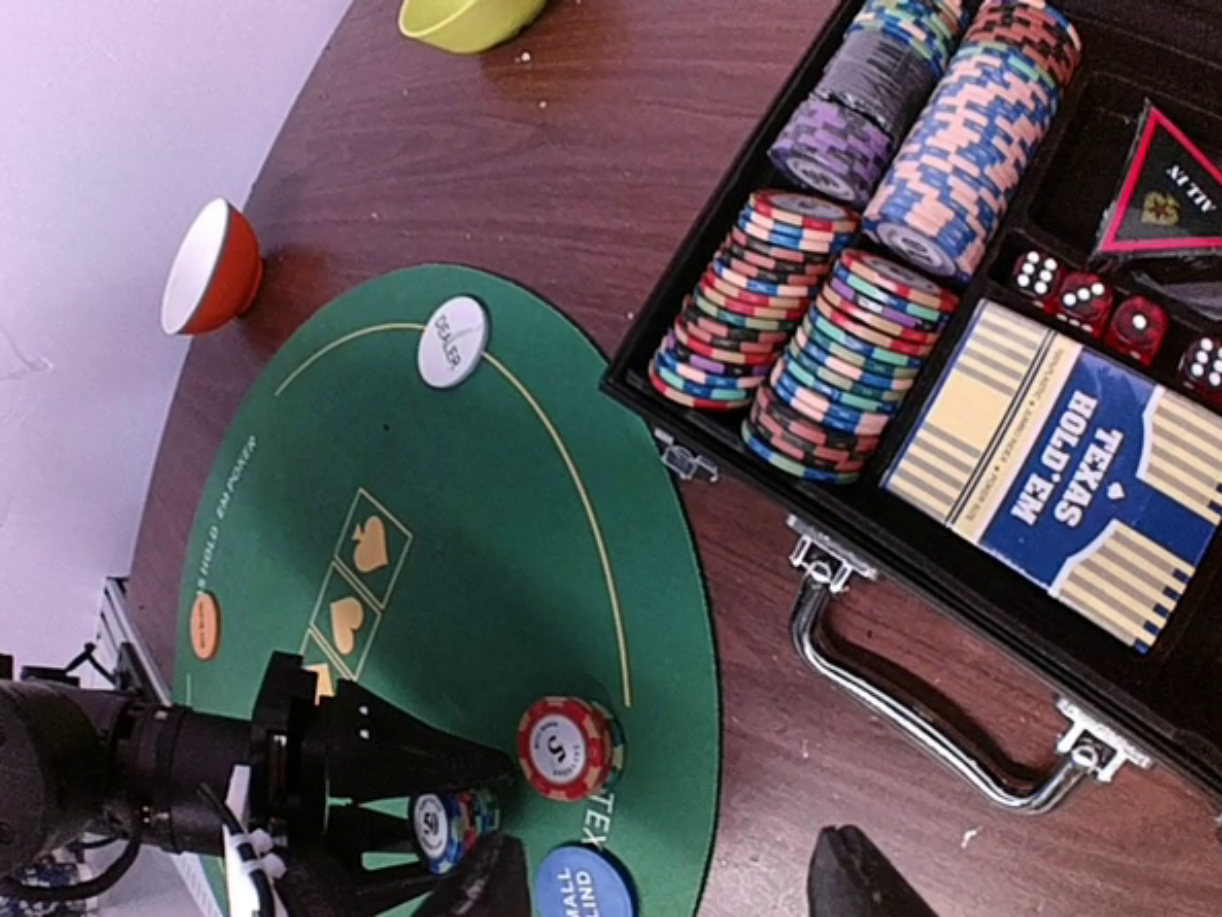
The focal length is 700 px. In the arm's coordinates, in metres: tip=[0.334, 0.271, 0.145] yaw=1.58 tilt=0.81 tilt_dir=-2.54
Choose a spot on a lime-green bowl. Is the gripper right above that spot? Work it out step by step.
Lime-green bowl: at (456, 25)
Where the gripper would land: (881, 744)
Offset right in the image ~ -0.177 m
Offset up in the image ~ 0.375 m
Image right, in the arm's axes = (cos(yaw), sin(yaw)) = (cos(1.58), sin(1.58)) = (-0.009, 1.000)
Image up, in the arm's axes = (-sin(yaw), cos(yaw)) = (-1.000, -0.009)
Move = offset right * image right + offset up * image up = -0.177 * (-0.009, 1.000) + 0.375 * (-1.000, -0.009) = (-0.373, -0.180) m
New position = tip + move = (0.334, 0.271) + (-0.373, -0.180) = (-0.039, 0.091) m
Length of the move = sqrt((-0.373)**2 + (-0.180)**2) = 0.414 m
Lined up (within 0.02 m)? 0.414 >= 0.02, so no
